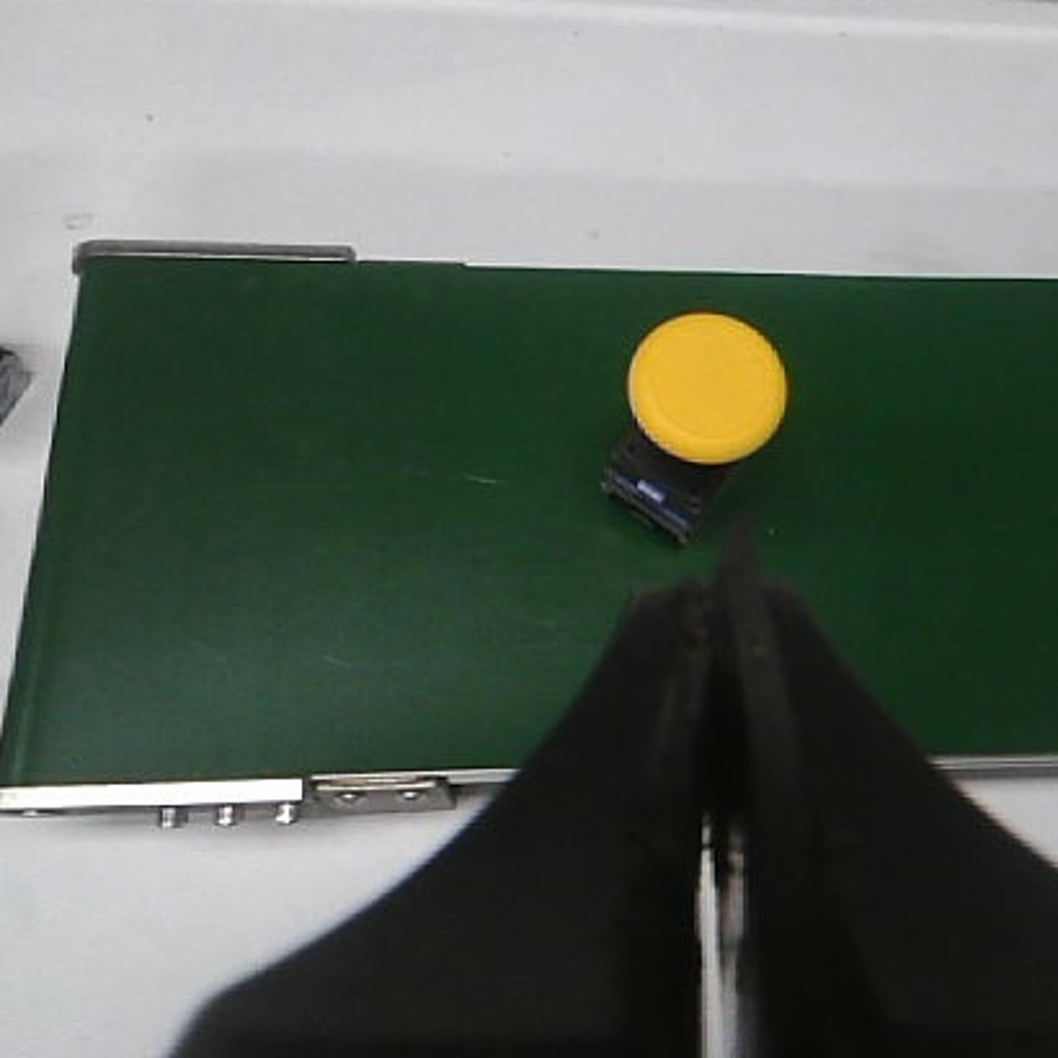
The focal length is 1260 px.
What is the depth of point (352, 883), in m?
0.379
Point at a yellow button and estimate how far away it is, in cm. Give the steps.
Position in the image: (705, 375)
Opposite edges: (628, 388), (785, 388)
Span in the image = 785 - 628 = 157 px
True span ~ 3.8 cm
Depth = focal length * true span / span in the image = 1260 * 3.8 / 157 = 30.5 cm
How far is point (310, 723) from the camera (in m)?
0.330
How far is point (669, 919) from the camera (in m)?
0.071
